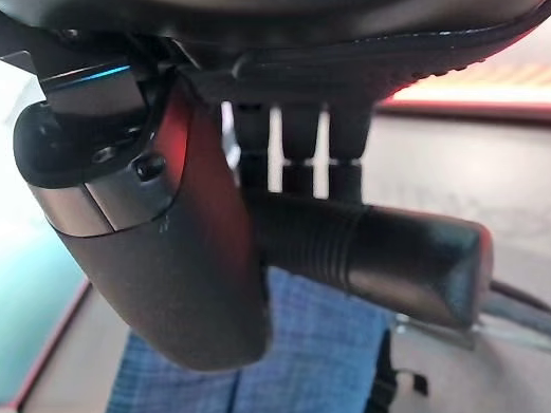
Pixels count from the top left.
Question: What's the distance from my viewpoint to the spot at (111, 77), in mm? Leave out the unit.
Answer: 54

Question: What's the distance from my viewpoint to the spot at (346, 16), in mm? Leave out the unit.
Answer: 50

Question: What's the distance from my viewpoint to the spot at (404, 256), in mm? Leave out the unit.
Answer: 84

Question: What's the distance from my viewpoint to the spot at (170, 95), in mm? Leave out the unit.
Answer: 60

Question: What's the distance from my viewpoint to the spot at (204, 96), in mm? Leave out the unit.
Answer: 81

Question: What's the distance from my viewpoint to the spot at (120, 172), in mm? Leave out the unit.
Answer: 54

